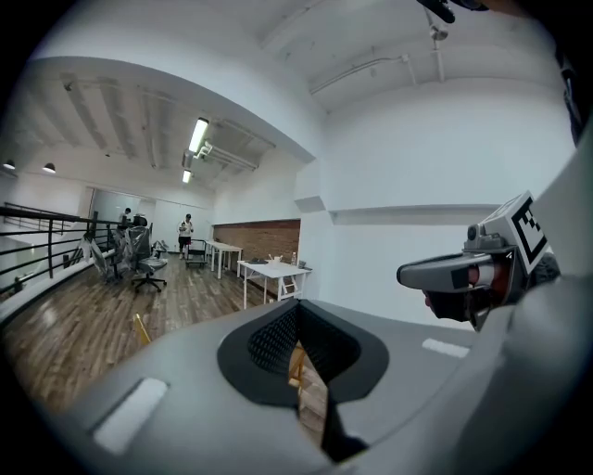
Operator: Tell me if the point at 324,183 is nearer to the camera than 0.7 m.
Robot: no
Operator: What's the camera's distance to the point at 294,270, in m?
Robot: 1.574
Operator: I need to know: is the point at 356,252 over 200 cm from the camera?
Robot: no
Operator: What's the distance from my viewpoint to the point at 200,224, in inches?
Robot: 188.0
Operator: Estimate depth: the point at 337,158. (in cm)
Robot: 158.0
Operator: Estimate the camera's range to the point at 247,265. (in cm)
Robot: 158.3
